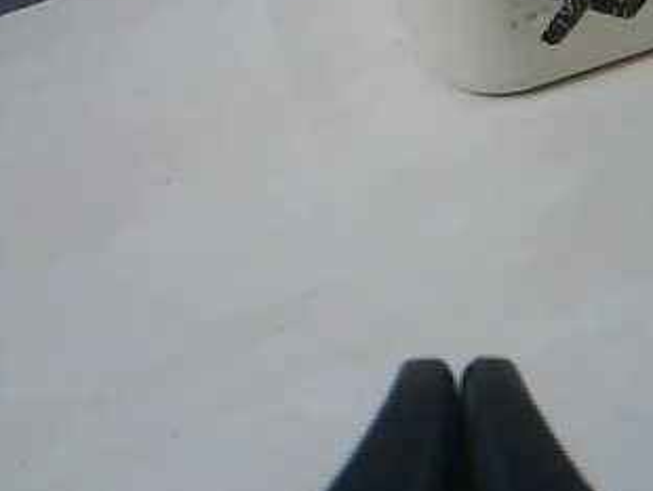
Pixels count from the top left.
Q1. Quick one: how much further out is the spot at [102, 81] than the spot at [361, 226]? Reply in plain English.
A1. by 13.2 cm

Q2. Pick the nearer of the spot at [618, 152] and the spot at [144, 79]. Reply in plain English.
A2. The spot at [618, 152] sits closer.

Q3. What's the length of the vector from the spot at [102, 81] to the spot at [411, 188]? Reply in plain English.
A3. About 22.4 cm.

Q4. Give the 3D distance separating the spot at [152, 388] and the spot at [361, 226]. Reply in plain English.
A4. About 11.7 cm, straight-line.

